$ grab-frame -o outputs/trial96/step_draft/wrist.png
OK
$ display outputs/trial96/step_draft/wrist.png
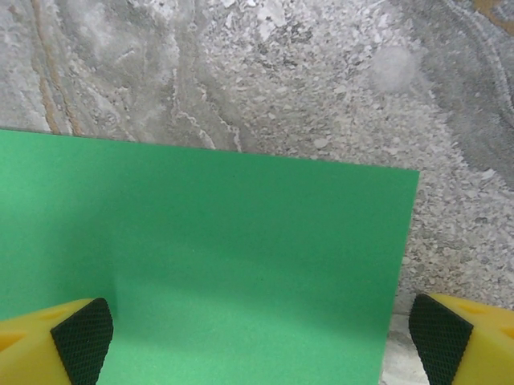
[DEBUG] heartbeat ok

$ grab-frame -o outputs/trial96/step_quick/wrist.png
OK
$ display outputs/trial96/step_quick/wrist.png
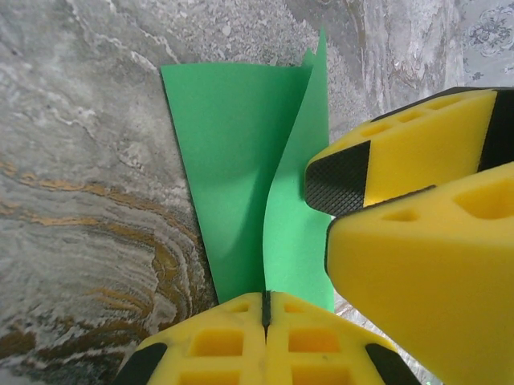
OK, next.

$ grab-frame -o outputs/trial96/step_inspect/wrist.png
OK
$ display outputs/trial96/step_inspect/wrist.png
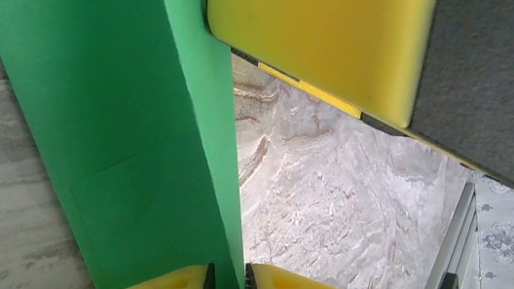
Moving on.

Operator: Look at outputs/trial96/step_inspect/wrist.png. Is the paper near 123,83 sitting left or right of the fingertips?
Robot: Left.
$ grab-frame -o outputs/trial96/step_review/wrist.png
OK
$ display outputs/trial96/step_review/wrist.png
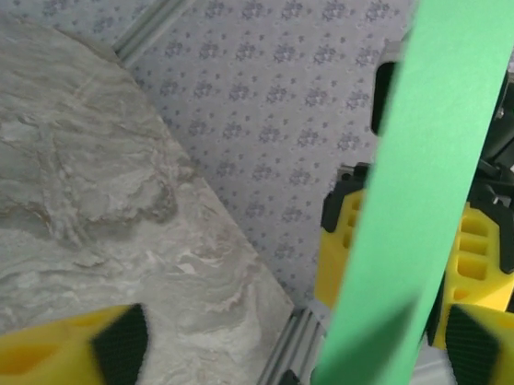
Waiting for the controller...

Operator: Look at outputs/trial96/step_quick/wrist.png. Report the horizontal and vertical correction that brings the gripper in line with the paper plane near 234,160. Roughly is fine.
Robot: Left: 9mm and up: 41mm.
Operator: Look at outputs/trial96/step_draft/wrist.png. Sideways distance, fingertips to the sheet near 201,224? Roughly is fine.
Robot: Left: 18mm.
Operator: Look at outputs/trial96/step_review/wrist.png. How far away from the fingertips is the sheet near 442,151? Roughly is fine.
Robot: 56mm.
